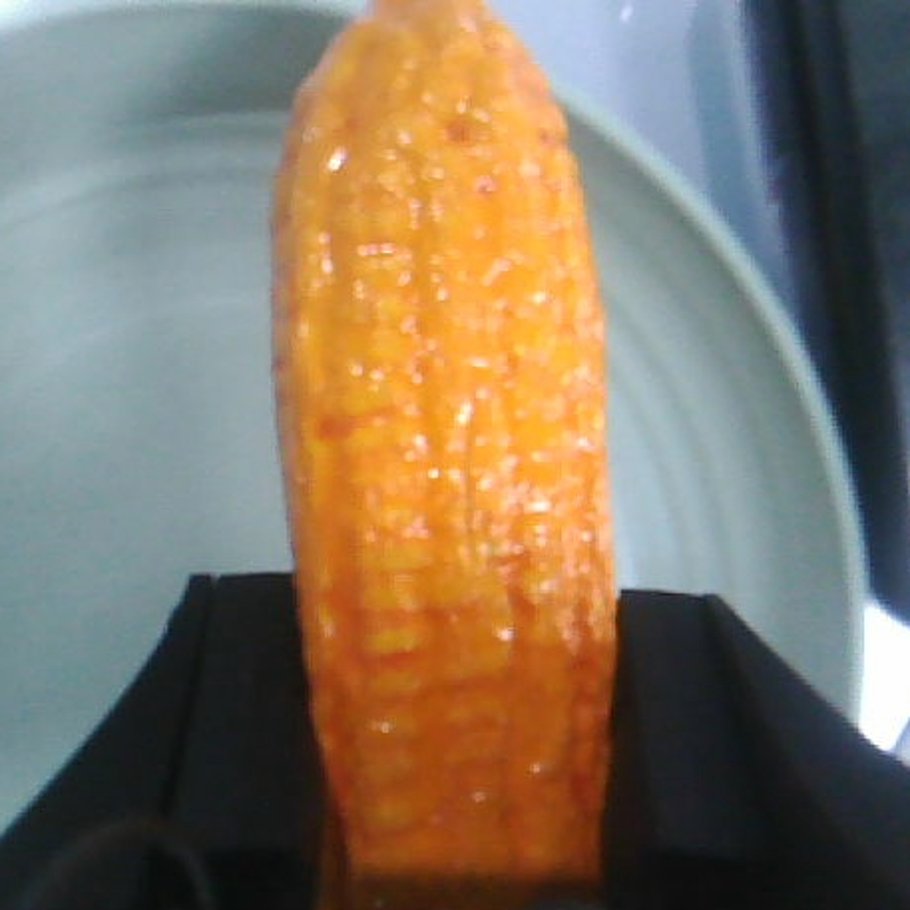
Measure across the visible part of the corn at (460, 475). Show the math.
Real size ≈ 3.2 cm
Edges: (286, 483), (608, 470)
Apparent size = √((608 − 286)² + (483 − 470)²) = 322 px
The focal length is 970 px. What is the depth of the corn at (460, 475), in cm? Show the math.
Distance = focal length × real size ÷ apparent size = 970 × 3.2 ÷ 322 = 9.6 cm
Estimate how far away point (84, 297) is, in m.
0.16
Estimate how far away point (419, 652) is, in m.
0.09
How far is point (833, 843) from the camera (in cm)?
7.1
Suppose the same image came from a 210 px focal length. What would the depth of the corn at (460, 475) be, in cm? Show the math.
Distance = focal length × real size ÷ apparent size = 210 × 3.2 ÷ 322 = 2.1 cm
